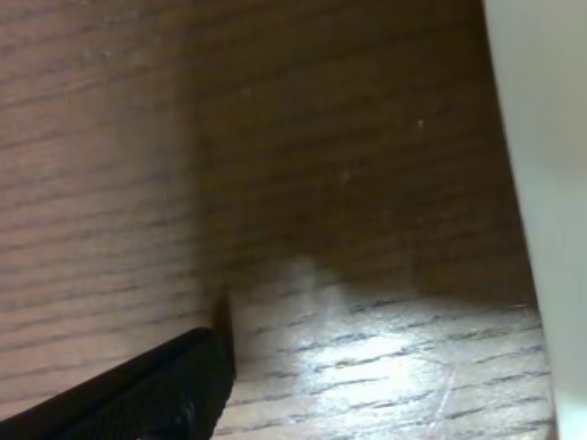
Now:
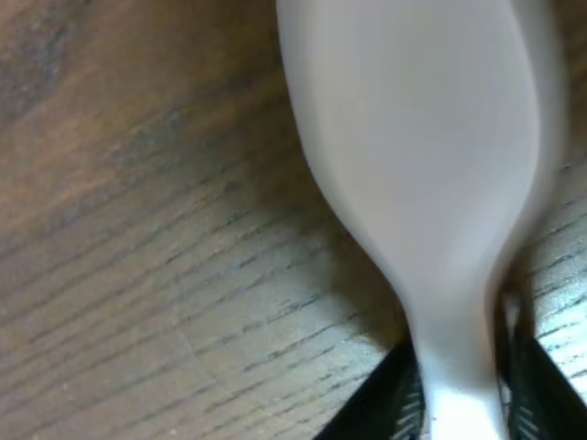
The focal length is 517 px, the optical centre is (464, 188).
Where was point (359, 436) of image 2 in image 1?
on the gripper
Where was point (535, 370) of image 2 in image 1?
on the gripper
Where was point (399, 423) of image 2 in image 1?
on the gripper
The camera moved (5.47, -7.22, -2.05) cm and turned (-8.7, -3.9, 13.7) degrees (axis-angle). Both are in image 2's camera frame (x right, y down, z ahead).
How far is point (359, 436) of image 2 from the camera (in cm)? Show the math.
Match in image 1: it moves with the camera, so can't triangulate
Estimated depth ≈ 5.9 cm
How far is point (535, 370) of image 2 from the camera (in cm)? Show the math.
Match in image 1: it moves with the camera, so can't triangulate
Estimated depth ≈ 7.7 cm
